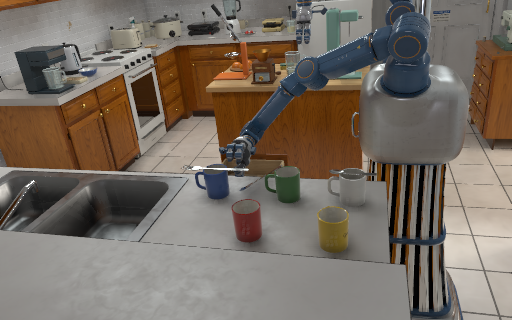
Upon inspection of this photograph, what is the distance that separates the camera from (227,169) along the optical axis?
1.367 meters

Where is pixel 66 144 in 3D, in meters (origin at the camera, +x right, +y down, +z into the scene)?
(-1.309, -0.107, 2.917)

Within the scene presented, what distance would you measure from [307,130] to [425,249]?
120.5 centimetres

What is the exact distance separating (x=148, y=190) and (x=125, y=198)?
4.41 inches

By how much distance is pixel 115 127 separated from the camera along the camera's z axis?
3.429 meters

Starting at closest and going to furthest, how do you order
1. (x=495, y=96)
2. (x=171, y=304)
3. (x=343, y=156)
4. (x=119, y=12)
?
(x=171, y=304) → (x=343, y=156) → (x=495, y=96) → (x=119, y=12)

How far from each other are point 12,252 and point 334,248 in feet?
2.571

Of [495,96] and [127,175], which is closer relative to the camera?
[127,175]

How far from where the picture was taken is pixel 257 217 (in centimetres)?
114.2

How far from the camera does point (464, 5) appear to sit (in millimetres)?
4189

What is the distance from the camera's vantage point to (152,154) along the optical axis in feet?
13.127

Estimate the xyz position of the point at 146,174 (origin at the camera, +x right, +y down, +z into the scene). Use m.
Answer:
(-0.418, 0.055, 1.612)

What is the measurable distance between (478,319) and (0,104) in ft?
10.285

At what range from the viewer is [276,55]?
13.919 feet

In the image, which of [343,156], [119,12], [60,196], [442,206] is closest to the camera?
[442,206]

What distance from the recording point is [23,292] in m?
0.870

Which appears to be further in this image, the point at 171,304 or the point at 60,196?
the point at 60,196

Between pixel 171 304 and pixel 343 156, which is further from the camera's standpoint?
pixel 343 156

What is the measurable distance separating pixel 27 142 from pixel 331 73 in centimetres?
246.9

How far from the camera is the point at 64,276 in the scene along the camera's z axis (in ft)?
2.968

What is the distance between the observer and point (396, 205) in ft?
5.146

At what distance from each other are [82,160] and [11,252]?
2.146 m

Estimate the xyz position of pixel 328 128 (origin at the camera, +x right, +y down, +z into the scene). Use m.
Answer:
(0.447, -0.194, 2.606)
